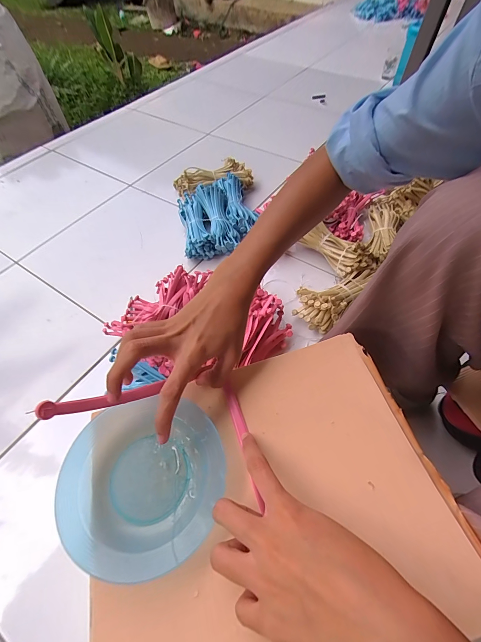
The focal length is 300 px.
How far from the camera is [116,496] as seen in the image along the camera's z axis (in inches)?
9.64

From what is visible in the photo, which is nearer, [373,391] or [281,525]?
[281,525]

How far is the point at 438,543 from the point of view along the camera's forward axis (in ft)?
0.743

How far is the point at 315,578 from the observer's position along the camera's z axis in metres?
0.166

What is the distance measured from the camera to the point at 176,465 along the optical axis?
26.0 cm

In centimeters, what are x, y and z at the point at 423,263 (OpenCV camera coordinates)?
(14.9, -4.7, 24.2)

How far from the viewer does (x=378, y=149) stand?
272 mm

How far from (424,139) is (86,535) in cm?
41.2

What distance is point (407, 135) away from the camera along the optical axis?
0.253 meters

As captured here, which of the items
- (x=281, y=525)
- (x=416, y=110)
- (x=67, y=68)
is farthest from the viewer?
(x=67, y=68)

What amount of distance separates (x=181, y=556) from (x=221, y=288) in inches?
8.30

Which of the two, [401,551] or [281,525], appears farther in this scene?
[401,551]

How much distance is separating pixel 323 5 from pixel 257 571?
9.800ft

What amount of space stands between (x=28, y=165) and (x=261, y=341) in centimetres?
101.1

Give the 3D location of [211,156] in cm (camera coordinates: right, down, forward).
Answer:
(-10.9, -62.4, 112.5)

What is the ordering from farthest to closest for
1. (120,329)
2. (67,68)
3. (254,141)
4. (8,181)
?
1. (67,68)
2. (254,141)
3. (8,181)
4. (120,329)

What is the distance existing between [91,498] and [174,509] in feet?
0.224

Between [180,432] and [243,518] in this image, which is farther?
[180,432]

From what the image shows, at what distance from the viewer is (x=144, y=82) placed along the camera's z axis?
1.906 meters

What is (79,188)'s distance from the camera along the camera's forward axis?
0.954 m

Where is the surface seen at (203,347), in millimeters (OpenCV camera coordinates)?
(-32, 23, 258)

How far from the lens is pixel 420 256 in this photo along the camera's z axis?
242mm

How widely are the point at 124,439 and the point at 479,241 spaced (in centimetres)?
32.3
